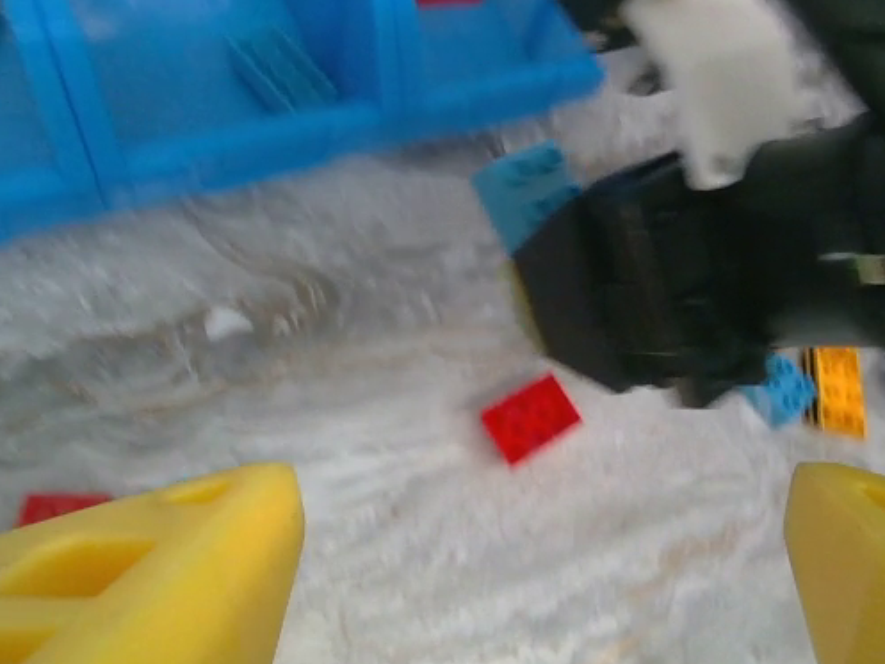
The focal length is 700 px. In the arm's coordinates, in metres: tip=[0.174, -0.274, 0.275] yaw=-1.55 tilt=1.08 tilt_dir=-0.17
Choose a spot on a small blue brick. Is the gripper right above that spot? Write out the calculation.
Small blue brick: pixel (527, 184)
Spot straight below the gripper: (339, 643)
Offset right in the image ~ 0.031 m
Offset up in the image ~ 0.140 m
Image right, in the arm's axes = (cos(yaw), sin(yaw)) = (cos(-1.55), sin(-1.55)) = (0.021, -1.000)
Image up, in the arm's axes = (-sin(yaw), cos(yaw)) = (1.000, 0.021)
Move = offset right * image right + offset up * image up = 0.031 * (0.021, -1.000) + 0.140 * (1.000, 0.021) = (0.141, -0.028) m
Goal = tip + move = (0.174, -0.274) + (0.141, -0.028) = (0.315, -0.302) m
Distance to move = sqrt(0.141**2 + (-0.028)**2) = 0.144 m
Lined up (within 0.02 m)? 0.144 >= 0.02, so no
